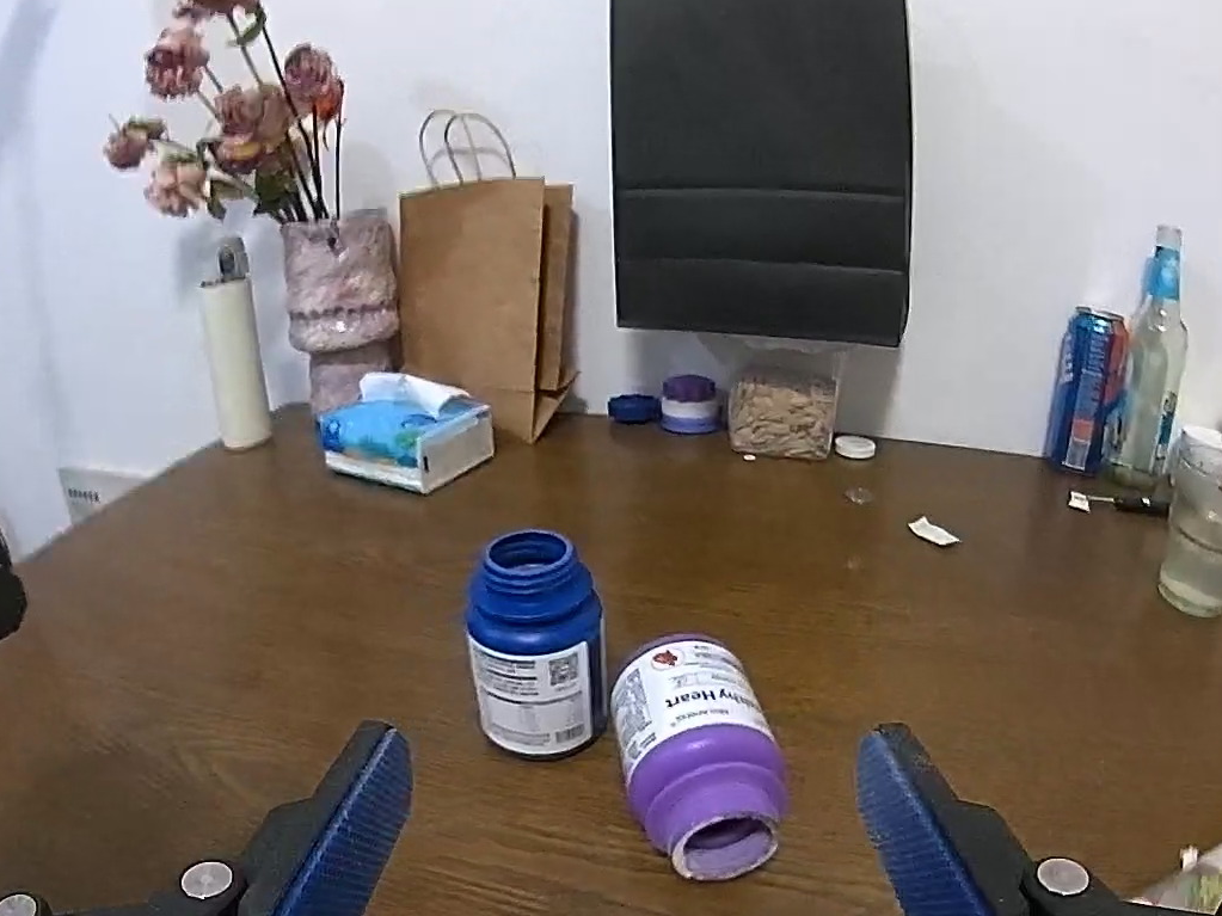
Q: With the gripper at the image centre, which of its sides is more likely to bump the tissue box @ (407,440), right or left?
A: left
Q: If the gripper is at the image centre, which way, right or left, must it move in the image to get away from the tissue box @ (407,440)?
A: right
